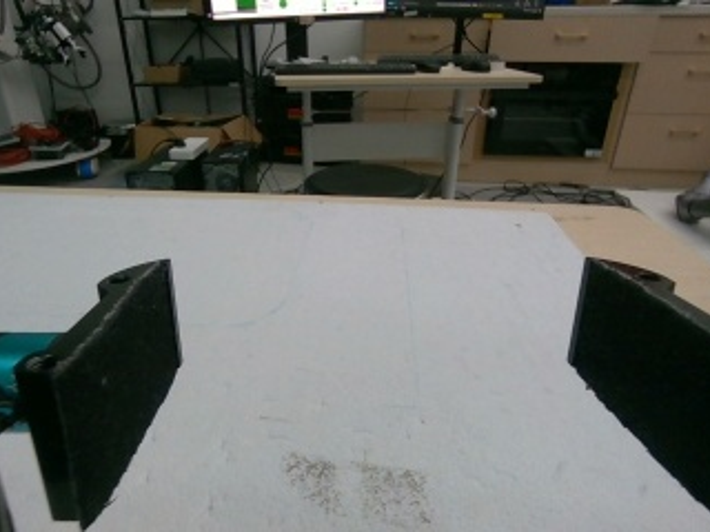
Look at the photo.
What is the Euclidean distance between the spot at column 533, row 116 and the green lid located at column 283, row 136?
I don't see the green lid anywhere in the frame.
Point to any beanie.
I can't spot any beanie.
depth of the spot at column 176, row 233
~37 centimeters.
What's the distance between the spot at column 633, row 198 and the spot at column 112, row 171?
~282 centimeters.
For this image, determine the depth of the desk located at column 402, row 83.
~141 centimeters.
